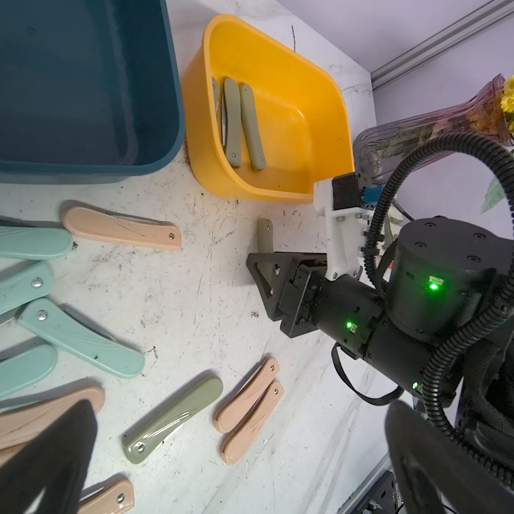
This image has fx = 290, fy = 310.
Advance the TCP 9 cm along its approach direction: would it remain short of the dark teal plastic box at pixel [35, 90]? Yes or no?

yes

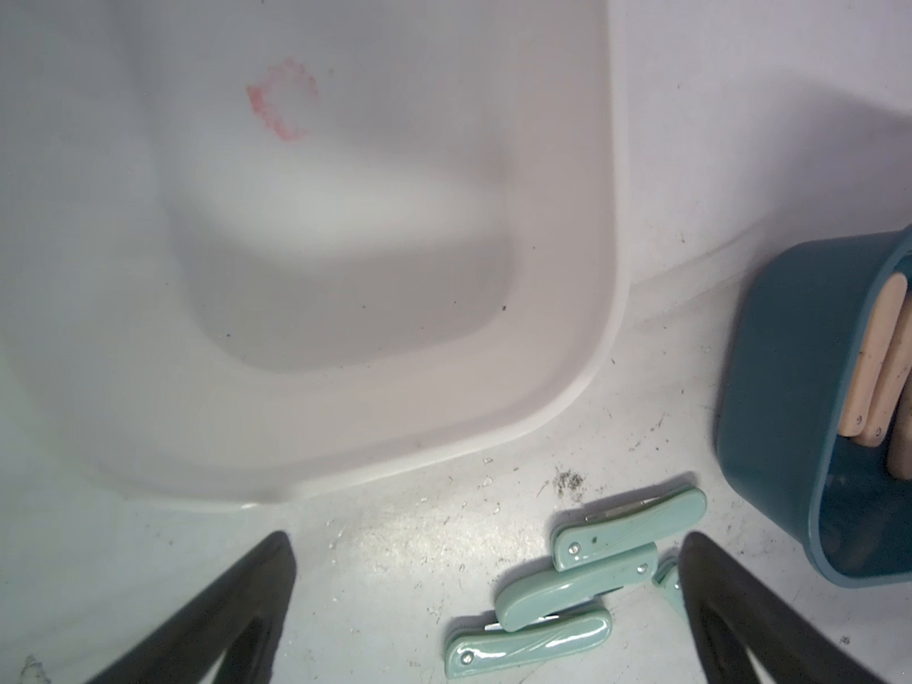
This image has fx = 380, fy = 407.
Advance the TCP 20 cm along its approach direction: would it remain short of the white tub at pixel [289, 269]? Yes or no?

no

